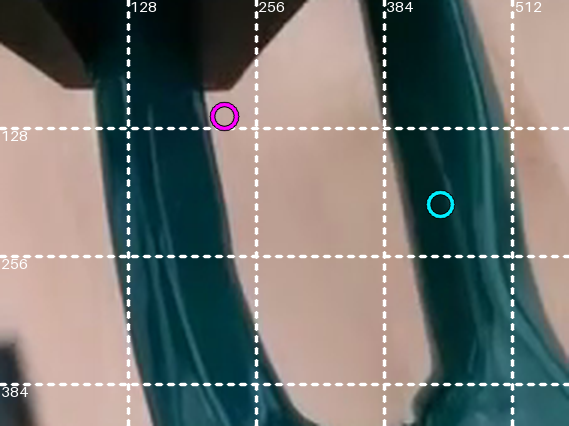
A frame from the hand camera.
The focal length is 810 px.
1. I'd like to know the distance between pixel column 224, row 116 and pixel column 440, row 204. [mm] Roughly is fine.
~112 millimetres
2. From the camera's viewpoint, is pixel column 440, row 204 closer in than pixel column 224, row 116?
Yes
